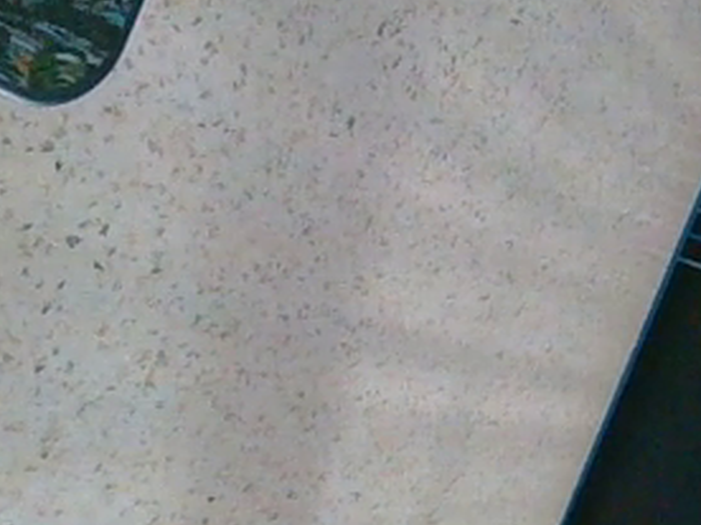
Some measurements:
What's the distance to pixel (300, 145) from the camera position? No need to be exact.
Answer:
0.31 m from the camera.
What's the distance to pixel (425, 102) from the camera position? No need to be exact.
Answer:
0.36 m from the camera.
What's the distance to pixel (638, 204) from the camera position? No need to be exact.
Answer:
0.57 m from the camera.
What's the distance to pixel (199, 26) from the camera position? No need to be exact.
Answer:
0.27 m from the camera.
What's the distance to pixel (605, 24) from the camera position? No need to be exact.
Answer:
0.46 m from the camera.
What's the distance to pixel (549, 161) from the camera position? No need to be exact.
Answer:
0.46 m from the camera.
